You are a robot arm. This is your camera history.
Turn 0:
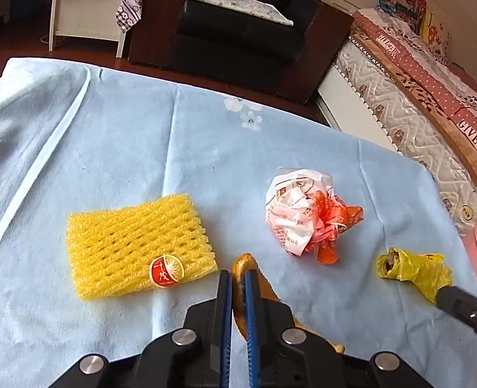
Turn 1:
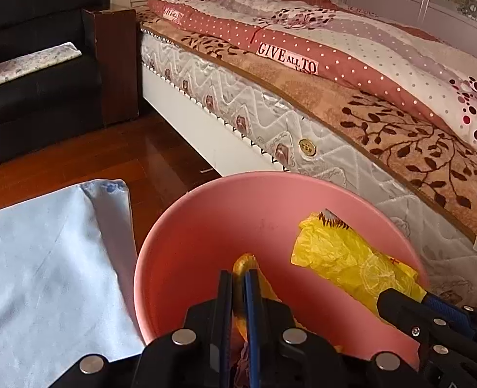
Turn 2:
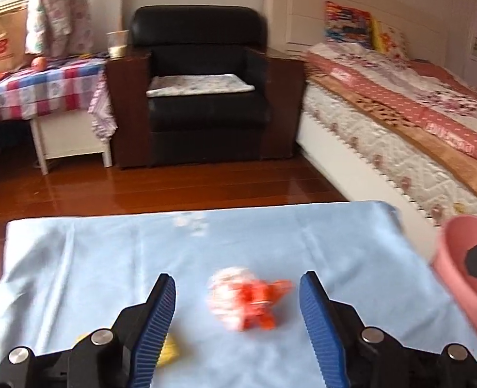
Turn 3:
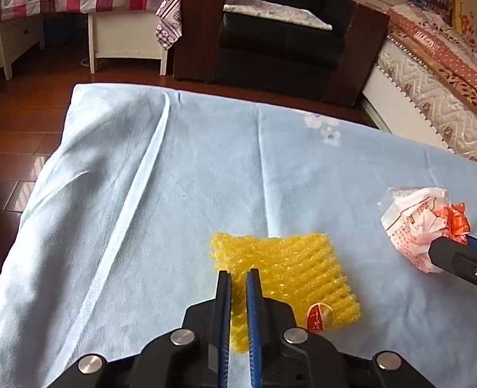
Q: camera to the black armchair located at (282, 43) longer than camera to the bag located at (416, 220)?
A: yep
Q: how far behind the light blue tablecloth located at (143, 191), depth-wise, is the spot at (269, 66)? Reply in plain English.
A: It's 102.6 centimetres farther away.
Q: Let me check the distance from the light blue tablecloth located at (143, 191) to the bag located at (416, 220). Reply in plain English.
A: 18.7 centimetres or so.
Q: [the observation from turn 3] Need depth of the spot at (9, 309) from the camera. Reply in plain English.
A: Maybe 11.7 centimetres.
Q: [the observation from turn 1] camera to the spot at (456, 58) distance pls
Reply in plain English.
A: That's 55.4 centimetres.
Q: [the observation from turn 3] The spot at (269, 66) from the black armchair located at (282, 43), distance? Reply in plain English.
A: Just about 12.8 centimetres.
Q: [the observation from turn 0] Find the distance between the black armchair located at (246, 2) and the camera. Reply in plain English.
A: Around 119.6 centimetres.
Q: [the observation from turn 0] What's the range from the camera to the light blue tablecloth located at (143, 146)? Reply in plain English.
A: Around 22.3 centimetres.
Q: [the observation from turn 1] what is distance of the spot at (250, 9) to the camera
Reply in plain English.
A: Around 90.9 centimetres.
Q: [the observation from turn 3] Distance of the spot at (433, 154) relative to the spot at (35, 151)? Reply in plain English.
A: roughly 112.3 centimetres
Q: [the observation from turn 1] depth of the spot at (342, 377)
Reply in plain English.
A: The depth is 6.1 centimetres.
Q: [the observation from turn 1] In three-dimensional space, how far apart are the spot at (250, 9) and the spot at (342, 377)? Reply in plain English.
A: They're about 109.7 centimetres apart.
